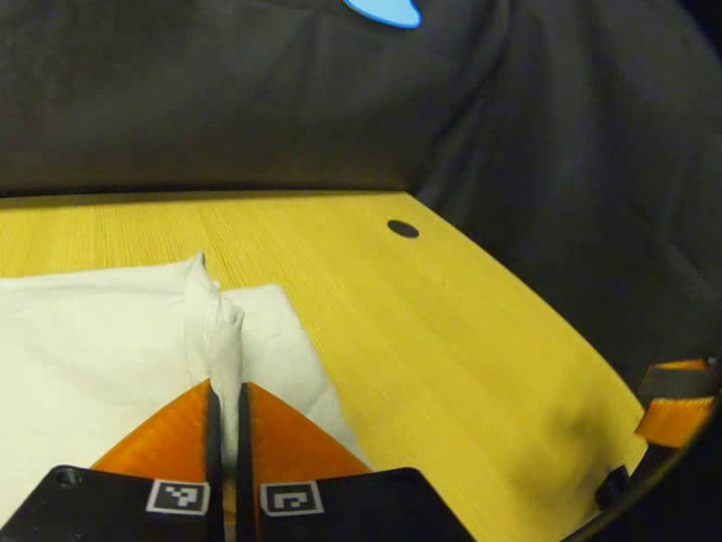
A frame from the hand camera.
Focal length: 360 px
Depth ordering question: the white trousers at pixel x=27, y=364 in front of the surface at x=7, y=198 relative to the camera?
Yes.
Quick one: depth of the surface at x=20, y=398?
From the lens, the surface at x=20, y=398 is about 12.8 cm away.
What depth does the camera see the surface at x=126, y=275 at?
Relative to the camera, the surface at x=126, y=275 sits at a depth of 25.1 cm.
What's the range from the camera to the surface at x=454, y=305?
The surface at x=454, y=305 has a depth from the camera of 44.6 cm.
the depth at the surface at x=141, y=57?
As far as I can tell, the surface at x=141, y=57 is 27.4 cm from the camera.
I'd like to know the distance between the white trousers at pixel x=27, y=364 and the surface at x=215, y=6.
Between the white trousers at pixel x=27, y=364 and the surface at x=215, y=6, the distance is 45.9 cm.
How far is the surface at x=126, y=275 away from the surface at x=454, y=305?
Measured point to point, the surface at x=126, y=275 and the surface at x=454, y=305 are 37.4 cm apart.
